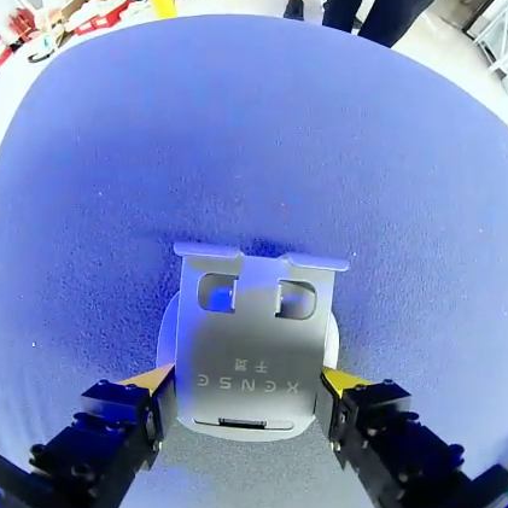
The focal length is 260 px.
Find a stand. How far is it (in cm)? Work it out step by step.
Location: (247, 342)
Endpoints: (176, 337), (324, 353)
Size in the image = √((324 − 176)² + (353 − 337)²) = 149 px
True size ≈ 5.6 cm
Distance = focal length × true size ÷ size in the image = 260 × 5.6 ÷ 149 = 9.8 cm
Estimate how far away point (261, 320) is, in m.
0.091
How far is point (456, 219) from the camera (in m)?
0.112
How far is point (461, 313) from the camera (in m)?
0.111
